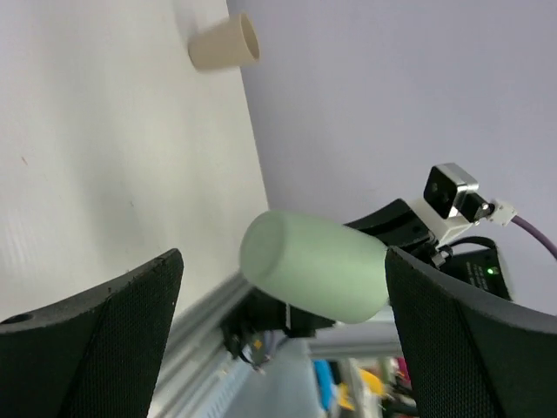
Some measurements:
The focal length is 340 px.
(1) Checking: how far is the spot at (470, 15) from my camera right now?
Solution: 70.4cm
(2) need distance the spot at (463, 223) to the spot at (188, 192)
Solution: 37.0cm
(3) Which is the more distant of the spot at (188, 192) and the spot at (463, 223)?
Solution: the spot at (188, 192)
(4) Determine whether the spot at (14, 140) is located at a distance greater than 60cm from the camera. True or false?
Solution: false
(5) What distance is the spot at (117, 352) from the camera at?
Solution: 9.6cm
